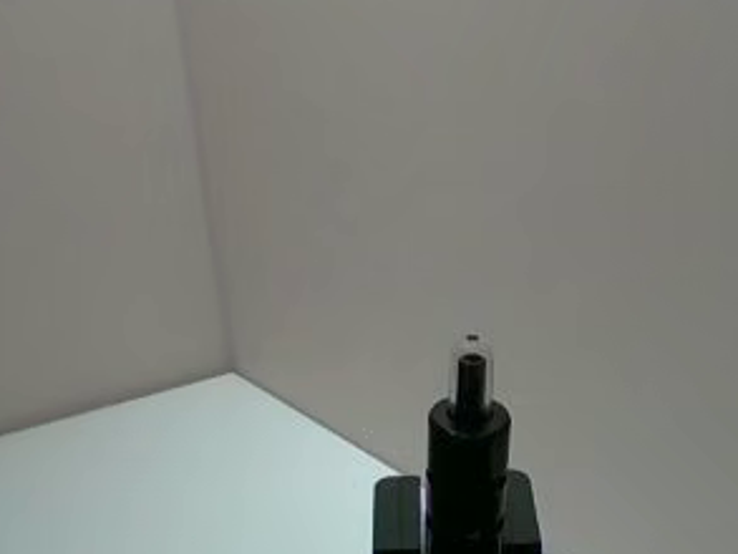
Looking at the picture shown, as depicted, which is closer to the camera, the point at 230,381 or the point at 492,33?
the point at 492,33

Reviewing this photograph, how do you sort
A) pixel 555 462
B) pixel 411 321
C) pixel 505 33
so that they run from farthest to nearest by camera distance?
pixel 411 321
pixel 555 462
pixel 505 33

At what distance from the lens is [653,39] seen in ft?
1.429

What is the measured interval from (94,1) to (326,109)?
294 millimetres

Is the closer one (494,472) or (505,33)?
(494,472)

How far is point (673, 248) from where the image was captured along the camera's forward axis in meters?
0.458

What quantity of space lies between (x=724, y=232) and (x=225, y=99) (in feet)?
1.763

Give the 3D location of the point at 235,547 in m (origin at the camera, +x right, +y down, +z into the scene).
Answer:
(-0.085, 0.173, 0.657)

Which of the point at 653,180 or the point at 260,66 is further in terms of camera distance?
the point at 260,66

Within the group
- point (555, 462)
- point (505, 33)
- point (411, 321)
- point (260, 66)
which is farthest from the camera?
point (260, 66)

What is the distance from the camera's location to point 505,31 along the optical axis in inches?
20.59

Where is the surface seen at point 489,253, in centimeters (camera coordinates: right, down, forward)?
(7.2, -1.5, 58.6)

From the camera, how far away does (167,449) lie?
2.711 ft

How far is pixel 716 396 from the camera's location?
0.458m

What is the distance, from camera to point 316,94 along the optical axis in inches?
28.40

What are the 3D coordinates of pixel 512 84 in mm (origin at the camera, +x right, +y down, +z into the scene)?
(78, -104, 528)

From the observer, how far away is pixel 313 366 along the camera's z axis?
0.843 metres

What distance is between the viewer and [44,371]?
0.917 m

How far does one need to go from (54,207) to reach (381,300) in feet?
1.148

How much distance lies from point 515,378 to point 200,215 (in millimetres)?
459

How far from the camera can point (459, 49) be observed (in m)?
0.560

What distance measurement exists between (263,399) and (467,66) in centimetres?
44.3

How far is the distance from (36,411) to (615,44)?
2.175 feet
